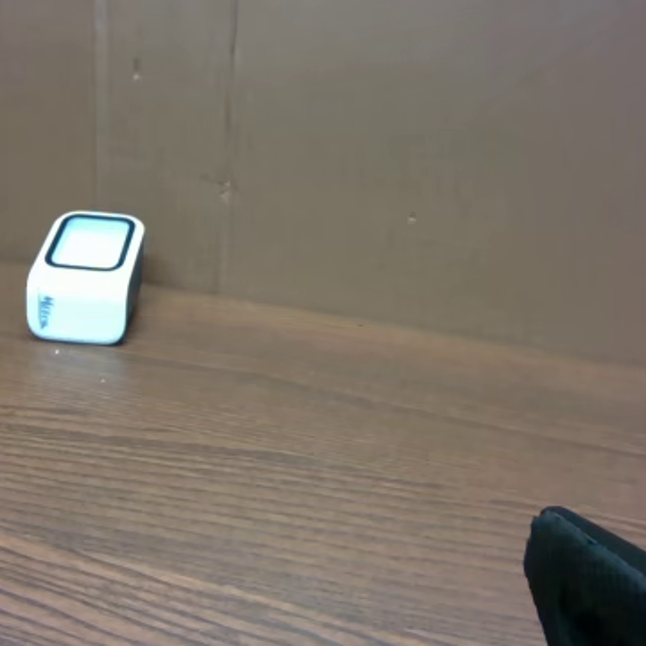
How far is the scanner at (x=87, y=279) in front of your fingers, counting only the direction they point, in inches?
15.8

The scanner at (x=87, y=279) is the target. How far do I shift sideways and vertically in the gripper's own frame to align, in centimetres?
left 14.6, down 10.6

